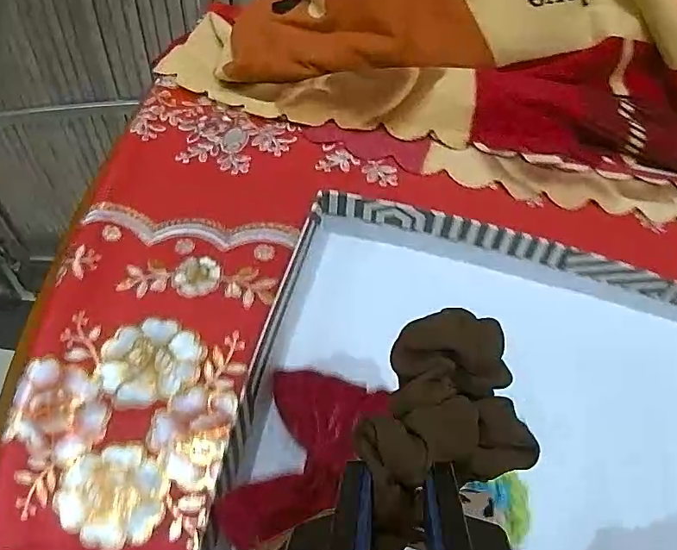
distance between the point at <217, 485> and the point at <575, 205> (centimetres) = 30.1
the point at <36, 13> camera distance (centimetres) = 62.3
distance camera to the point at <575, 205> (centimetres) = 35.5
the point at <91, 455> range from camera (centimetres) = 24.9
